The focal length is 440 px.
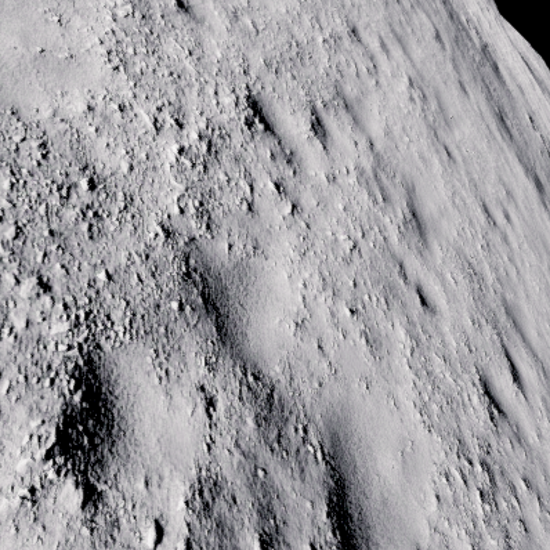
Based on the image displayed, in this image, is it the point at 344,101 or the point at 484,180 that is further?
the point at 484,180

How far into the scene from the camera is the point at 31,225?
2.26m

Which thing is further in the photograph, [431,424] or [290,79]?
[290,79]

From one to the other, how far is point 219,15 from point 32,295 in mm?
3822

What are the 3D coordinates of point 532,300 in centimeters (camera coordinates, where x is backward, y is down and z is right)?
(-834, 36, 438)

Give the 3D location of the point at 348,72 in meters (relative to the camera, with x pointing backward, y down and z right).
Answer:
(-6.50, -3.07, 1.09)

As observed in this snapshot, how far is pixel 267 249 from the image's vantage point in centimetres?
366

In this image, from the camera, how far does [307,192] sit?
4.42m

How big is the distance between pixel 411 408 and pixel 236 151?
9.11ft

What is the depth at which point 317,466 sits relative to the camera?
3.20m

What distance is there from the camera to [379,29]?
8310 millimetres

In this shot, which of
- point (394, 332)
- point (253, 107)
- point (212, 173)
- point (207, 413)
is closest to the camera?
point (207, 413)

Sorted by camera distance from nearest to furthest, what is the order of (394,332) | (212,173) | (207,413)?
(207,413)
(212,173)
(394,332)

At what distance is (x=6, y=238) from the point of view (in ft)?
7.02

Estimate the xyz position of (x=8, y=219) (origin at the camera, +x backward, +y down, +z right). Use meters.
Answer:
(-2.19, -0.30, -1.42)

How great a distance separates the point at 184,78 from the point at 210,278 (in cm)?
190

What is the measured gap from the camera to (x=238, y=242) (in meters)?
3.44

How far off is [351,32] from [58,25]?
5665 millimetres

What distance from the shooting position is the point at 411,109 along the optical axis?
25.5 ft

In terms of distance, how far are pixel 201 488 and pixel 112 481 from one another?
0.52 m

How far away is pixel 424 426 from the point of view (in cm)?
435

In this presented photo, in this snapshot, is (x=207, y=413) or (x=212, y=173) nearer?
(x=207, y=413)

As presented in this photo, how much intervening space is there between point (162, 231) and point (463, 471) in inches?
140
